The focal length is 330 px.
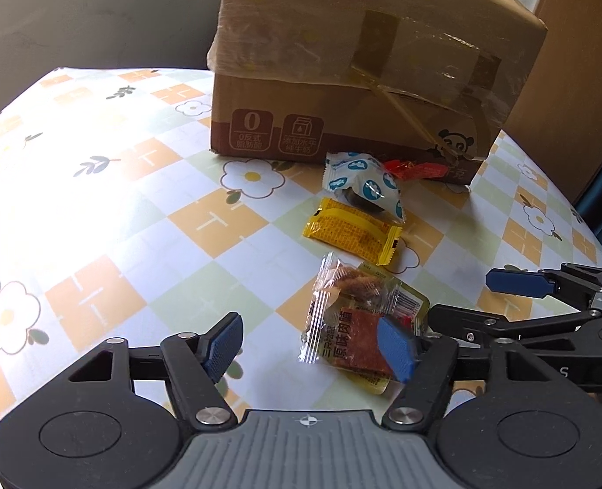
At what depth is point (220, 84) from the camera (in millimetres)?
230

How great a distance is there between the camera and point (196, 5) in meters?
1.055

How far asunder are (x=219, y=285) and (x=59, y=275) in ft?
0.363

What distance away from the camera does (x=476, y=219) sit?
30.5cm

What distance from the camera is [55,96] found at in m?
0.318

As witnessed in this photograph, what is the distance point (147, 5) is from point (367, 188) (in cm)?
121.8

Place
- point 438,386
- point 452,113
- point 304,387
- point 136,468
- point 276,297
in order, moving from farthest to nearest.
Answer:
point 452,113 > point 276,297 > point 304,387 > point 438,386 > point 136,468

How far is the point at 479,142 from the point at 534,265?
14.3 centimetres

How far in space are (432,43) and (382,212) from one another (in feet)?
0.488

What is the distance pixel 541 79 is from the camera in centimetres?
49.5

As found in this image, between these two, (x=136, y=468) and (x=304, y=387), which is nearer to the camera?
(x=136, y=468)

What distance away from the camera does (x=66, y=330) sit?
0.493 feet

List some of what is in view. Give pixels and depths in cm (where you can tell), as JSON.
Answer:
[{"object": "wooden panel", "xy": [578, 57]}, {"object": "yellow packet", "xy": [353, 231], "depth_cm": 23.6}, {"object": "yellowish packet", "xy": [408, 301]}, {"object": "flower-check tablecloth", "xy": [119, 231], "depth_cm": 20.5}, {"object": "taped cardboard box", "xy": [360, 78], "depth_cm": 23.3}, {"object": "red packet", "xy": [416, 170], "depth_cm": 26.0}]

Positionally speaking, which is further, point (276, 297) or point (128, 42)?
point (128, 42)

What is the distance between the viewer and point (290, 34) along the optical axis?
203 mm

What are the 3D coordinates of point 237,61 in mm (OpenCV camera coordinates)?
(-49, -138, 216)

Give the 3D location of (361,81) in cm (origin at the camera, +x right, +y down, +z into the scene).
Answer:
(4.8, -12.9, 23.5)

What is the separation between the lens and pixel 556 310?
0.238m
